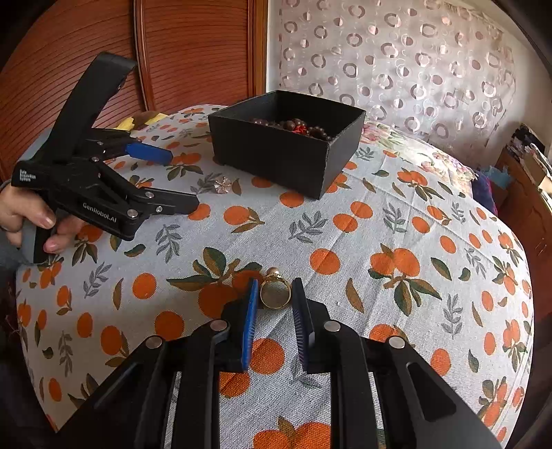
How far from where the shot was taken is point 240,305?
0.093 m

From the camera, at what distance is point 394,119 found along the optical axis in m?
1.520

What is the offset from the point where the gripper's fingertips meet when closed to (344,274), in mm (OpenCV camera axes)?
(46, -9, 8)

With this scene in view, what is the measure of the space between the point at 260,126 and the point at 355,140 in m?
0.110

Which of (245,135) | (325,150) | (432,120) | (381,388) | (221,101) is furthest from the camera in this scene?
(432,120)

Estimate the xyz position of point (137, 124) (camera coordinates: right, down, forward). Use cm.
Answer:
(-39.9, -31.3, 46.2)

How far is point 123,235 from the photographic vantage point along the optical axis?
0.376 feet

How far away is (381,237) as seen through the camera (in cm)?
15.8

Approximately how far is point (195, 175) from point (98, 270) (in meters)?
0.135

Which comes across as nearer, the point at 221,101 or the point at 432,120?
the point at 221,101

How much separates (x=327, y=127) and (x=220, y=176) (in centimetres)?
15.1

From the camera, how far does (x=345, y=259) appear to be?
5.69 inches

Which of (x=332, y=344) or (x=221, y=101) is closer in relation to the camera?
(x=332, y=344)

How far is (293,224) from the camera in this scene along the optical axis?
0.165m

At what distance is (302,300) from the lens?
0.099 meters

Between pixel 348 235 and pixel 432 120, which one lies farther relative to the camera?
pixel 432 120

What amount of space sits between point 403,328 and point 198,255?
150 mm

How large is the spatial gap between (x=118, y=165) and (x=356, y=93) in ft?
6.666

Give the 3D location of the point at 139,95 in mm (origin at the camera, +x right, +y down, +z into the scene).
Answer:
(-573, -579, 621)

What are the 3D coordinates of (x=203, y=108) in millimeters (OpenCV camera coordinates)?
(-148, -258, 369)

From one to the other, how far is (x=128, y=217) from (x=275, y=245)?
0.333ft

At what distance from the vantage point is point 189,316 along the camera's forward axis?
0.116m

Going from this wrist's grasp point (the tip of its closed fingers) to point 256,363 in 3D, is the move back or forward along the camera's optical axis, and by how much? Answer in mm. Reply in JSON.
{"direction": "back", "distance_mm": 29}

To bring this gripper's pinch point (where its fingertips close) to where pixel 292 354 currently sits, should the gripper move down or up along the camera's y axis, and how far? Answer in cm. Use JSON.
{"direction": "down", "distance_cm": 3.1}

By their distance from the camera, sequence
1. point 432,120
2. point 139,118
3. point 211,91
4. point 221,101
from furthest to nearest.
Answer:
point 432,120 > point 221,101 > point 211,91 > point 139,118

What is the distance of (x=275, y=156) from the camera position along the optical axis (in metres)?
0.172

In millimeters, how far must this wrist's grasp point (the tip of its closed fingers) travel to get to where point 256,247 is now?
37
